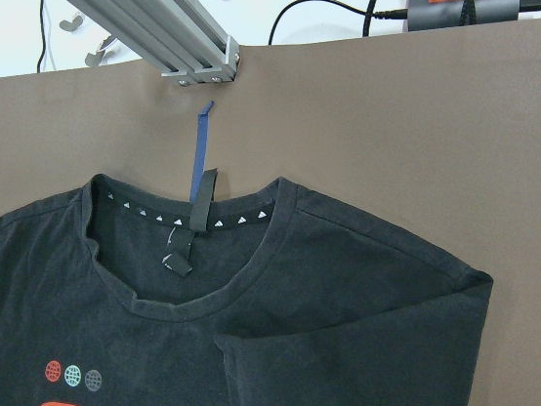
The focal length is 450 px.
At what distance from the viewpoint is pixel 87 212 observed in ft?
1.352

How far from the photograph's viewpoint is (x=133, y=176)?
418 millimetres

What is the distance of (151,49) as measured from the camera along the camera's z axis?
34.8cm

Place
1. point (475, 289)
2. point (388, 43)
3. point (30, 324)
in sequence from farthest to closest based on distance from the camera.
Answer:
point (30, 324)
point (388, 43)
point (475, 289)

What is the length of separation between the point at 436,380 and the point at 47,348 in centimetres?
33.6

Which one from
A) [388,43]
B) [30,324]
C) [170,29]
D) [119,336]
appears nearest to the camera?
[170,29]

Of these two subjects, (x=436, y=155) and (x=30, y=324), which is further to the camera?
(x=30, y=324)

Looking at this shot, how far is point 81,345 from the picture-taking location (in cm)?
40.2

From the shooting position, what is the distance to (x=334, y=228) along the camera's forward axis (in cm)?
33.7

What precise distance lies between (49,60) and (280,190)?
1.540ft

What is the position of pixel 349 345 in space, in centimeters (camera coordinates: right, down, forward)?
(5.5, 10.1, 32.0)

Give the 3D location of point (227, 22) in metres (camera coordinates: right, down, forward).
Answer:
(-0.052, -0.215, 0.534)

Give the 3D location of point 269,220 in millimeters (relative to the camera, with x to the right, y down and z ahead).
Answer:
(-1, 14, 361)

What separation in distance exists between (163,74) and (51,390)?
30.0cm

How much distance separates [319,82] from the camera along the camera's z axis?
0.367 m

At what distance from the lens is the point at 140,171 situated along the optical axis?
1.366ft

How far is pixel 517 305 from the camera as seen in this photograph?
293mm

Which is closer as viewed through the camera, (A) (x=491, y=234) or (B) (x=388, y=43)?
(A) (x=491, y=234)

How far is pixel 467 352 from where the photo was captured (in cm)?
29.4

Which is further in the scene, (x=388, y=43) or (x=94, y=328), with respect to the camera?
(x=94, y=328)

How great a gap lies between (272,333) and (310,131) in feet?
0.527

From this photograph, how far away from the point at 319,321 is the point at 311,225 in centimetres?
7.0

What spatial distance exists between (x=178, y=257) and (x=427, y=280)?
0.638 feet
